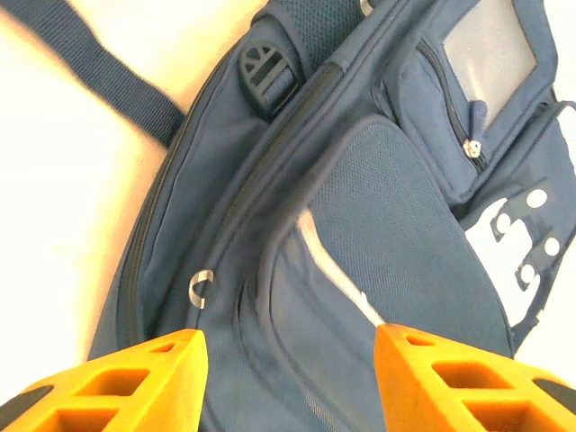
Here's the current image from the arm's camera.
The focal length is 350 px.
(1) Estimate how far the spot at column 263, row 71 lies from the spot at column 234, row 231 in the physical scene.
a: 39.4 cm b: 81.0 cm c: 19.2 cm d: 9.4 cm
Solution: d
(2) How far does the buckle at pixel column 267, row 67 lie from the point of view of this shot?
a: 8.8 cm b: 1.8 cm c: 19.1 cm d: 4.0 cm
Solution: c
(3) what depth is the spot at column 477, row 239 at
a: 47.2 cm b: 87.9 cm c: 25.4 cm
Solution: c
